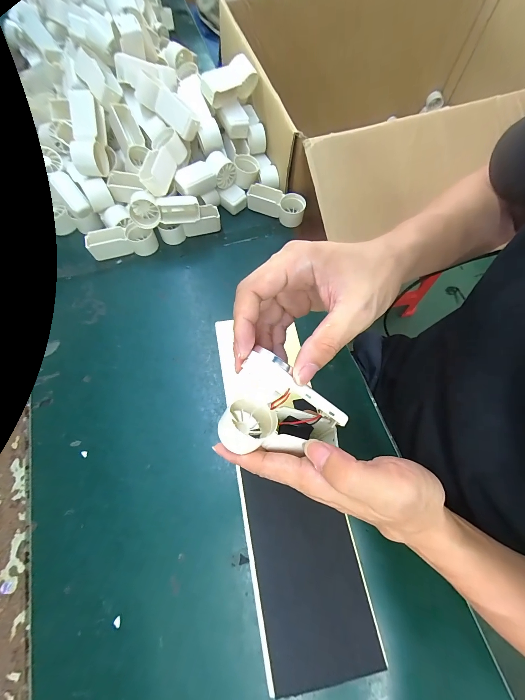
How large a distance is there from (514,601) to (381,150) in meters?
0.470

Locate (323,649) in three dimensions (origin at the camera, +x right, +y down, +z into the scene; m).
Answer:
(0.057, 0.279, 0.257)

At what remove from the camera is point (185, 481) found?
302mm

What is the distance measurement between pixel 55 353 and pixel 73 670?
313mm

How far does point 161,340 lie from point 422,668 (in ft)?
1.425

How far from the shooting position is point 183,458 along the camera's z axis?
31.1cm

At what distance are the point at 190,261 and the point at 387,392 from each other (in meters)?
0.356

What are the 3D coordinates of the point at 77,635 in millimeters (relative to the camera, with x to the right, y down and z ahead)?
(-169, 260, 252)

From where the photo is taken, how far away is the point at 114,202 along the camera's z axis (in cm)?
40.1

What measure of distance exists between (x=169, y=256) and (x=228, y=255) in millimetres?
90

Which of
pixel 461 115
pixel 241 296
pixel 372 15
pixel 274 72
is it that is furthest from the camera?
pixel 274 72

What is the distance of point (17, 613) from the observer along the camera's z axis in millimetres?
256

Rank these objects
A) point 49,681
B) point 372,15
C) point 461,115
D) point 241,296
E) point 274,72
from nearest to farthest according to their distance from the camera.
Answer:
point 241,296 → point 49,681 → point 461,115 → point 372,15 → point 274,72

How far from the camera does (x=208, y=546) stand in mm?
280

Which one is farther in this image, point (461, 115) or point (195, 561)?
point (461, 115)

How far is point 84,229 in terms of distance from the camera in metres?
0.423

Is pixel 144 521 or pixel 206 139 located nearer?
pixel 144 521

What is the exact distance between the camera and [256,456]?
8.33 inches

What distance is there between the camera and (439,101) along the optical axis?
0.788 meters

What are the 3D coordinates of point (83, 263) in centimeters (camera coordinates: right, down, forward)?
(-26.4, -12.7, 40.8)

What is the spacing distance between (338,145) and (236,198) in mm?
170

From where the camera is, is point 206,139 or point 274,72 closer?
point 206,139

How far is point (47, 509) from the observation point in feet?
0.948
